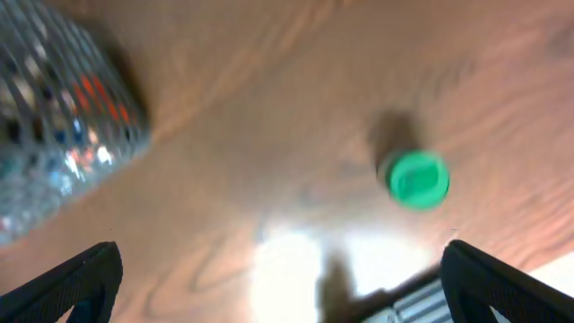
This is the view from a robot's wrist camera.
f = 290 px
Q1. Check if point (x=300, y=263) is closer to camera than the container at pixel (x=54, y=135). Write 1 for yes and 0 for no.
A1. 0

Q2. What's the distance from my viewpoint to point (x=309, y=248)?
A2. About 436 millimetres.

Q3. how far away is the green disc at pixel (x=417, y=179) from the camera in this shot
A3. It's roughly 328 millimetres from the lens.

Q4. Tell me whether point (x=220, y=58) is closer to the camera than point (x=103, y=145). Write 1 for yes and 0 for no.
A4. 0

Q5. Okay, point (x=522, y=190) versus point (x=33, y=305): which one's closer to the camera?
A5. Point (x=33, y=305) is closest.

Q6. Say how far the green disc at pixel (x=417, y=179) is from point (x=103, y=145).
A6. 377 millimetres or so.

